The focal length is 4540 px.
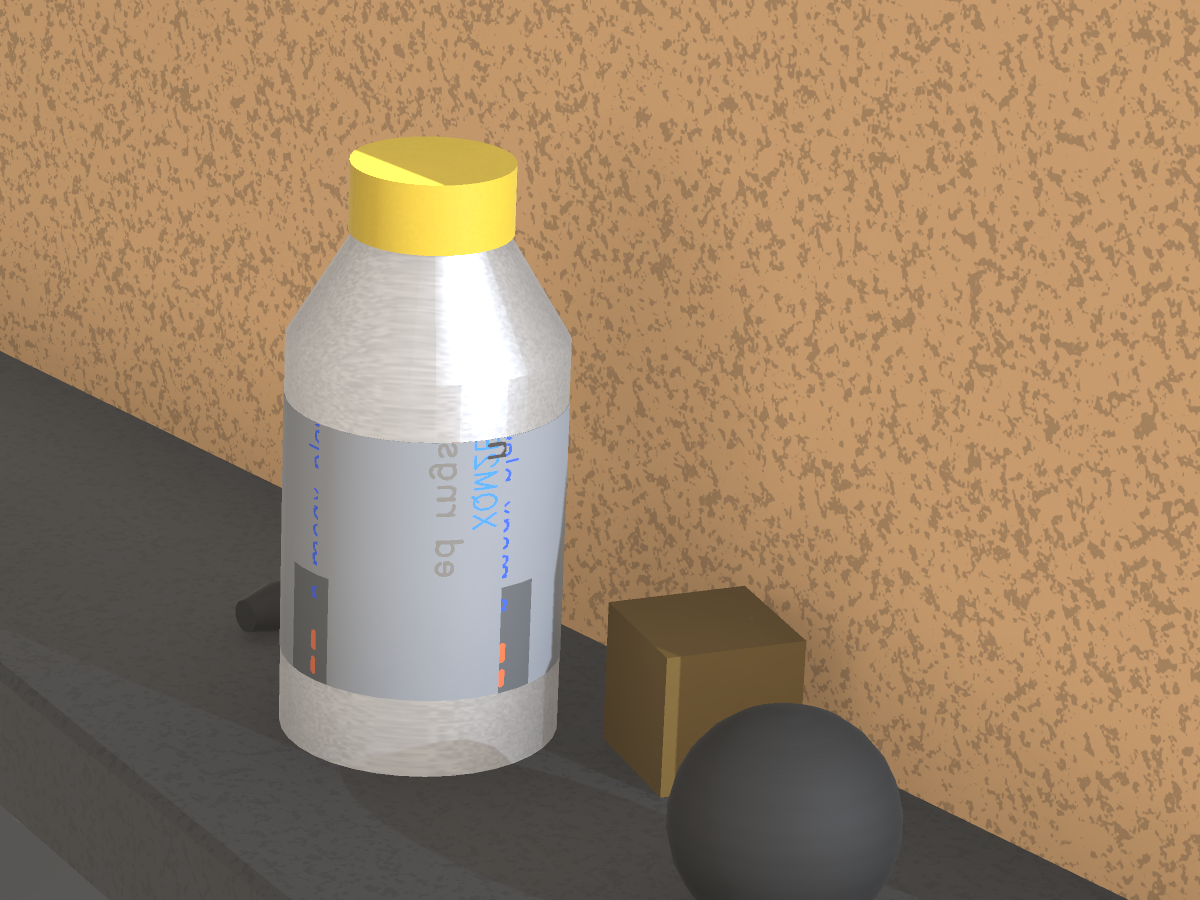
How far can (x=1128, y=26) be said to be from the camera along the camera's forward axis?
2.444 feet

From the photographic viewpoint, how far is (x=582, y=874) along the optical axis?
2.584 ft

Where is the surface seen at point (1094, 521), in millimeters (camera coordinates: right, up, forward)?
(84, -12, 774)

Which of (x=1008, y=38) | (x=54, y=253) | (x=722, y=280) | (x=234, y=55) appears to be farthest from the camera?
(x=54, y=253)

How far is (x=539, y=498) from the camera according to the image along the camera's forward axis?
815 millimetres

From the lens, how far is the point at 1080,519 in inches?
30.58

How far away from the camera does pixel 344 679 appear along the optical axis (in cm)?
82.0

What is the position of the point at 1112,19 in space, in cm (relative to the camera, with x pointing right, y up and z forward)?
(8.4, 7.1, 74.7)

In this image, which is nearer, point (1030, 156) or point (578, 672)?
point (1030, 156)

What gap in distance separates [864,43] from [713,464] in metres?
0.095

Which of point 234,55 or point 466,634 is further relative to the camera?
point 234,55

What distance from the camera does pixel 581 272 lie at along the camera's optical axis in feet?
2.840

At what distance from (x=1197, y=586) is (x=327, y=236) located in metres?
0.237

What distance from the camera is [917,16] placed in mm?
782

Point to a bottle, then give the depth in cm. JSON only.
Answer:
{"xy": [424, 476], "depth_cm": 80.2}

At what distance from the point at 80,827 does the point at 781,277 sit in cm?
16.5

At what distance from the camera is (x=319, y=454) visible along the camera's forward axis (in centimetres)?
80.9

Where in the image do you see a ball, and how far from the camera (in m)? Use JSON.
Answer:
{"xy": [784, 809], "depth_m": 0.745}

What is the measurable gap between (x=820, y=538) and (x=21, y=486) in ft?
0.665
